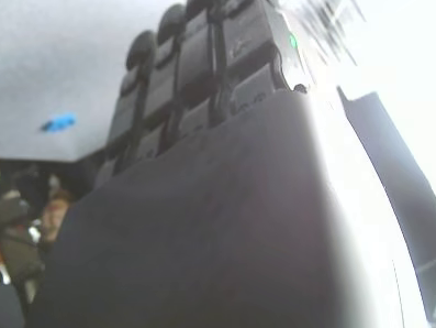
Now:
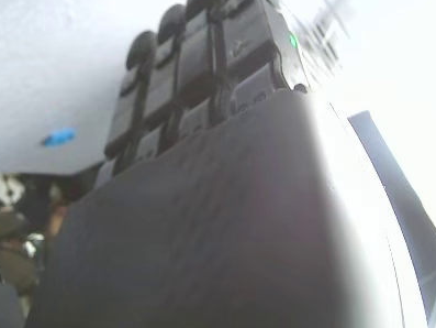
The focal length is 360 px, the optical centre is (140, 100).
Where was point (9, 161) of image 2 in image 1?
[9, 147]
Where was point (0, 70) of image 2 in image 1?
out of view
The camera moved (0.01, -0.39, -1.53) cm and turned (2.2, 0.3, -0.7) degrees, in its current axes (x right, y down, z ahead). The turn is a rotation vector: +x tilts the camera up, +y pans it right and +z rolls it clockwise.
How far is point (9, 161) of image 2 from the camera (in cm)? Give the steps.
In image 1: (9, 147)
Lens distortion: small
With the camera's turn undone = (9, 147) rotated by (-2.2, -0.3, 0.7) degrees = (5, 160)
Disparity in x = 5 - 9 = -4 px, too small to triangulate
Depth ≈ 59.0 cm
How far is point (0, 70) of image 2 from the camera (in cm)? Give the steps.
In image 1: out of view, so can't triangulate
Depth ≈ 31.4 cm
